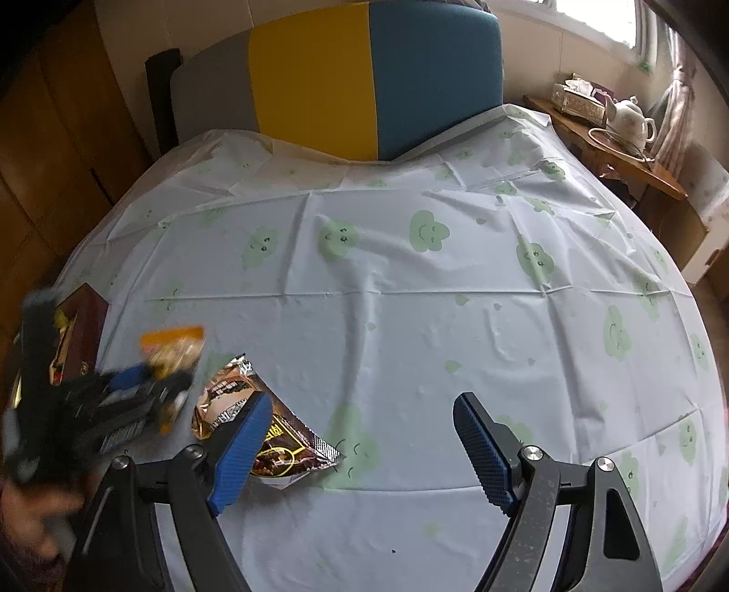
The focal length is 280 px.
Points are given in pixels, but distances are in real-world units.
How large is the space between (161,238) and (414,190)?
1.271 ft

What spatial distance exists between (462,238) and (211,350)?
282 mm

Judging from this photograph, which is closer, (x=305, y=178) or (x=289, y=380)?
(x=289, y=380)

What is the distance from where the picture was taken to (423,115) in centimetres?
62.9

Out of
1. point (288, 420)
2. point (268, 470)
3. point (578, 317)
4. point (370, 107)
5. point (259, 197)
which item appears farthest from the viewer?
point (370, 107)

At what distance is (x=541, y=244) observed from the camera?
0.268 metres

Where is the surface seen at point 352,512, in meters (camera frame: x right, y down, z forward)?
(-0.006, 0.133, 0.158)

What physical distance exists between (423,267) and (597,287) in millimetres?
209

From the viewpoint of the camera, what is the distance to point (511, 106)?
54.1 centimetres

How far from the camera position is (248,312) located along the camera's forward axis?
25.8 centimetres

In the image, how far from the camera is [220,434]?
0.081 m

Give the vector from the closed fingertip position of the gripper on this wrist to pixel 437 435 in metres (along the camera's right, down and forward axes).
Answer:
(0.054, 0.048, 0.055)

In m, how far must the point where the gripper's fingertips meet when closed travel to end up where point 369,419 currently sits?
0.077

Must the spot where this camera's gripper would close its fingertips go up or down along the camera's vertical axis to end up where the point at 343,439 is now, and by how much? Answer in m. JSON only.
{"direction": "down", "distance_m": 0.051}

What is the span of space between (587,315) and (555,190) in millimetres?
305

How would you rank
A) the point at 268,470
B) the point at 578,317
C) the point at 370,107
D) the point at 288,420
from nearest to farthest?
the point at 268,470
the point at 288,420
the point at 578,317
the point at 370,107

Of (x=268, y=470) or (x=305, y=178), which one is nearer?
(x=268, y=470)

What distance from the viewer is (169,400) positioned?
0.179 m

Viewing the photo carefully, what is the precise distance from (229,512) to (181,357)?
13.2cm

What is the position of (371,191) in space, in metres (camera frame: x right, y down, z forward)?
(0.013, -0.165, 0.339)

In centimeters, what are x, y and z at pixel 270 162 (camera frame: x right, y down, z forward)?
(-26.2, -45.0, 69.0)

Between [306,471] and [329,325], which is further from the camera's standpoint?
[329,325]

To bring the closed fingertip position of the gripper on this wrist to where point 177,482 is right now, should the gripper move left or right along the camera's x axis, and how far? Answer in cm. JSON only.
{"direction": "left", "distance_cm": 5.3}

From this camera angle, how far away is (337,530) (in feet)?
0.495

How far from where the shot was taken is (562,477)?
0.191 feet

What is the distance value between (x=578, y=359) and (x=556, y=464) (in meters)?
0.192

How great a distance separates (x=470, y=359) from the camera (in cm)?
21.2
